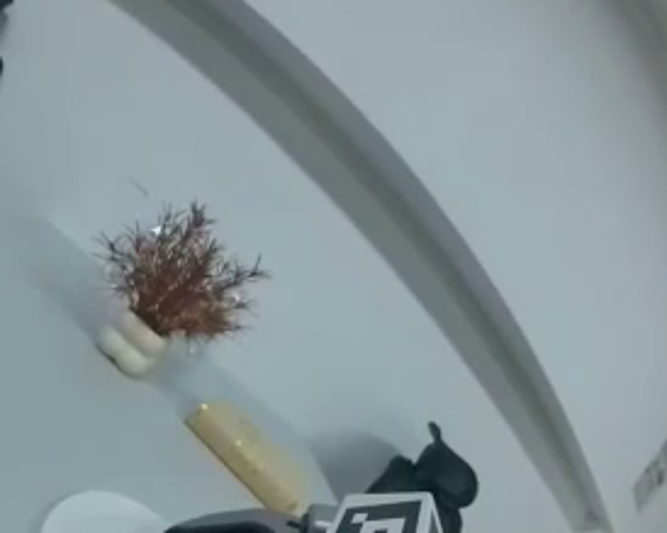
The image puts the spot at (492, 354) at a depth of 1295 mm.
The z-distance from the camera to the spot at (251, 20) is 886 mm.
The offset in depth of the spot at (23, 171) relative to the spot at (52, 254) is 140 mm.
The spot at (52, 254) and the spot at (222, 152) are 515 mm apart.
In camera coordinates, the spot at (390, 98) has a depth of 967 mm.
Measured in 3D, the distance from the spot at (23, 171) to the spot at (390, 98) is 974 mm.
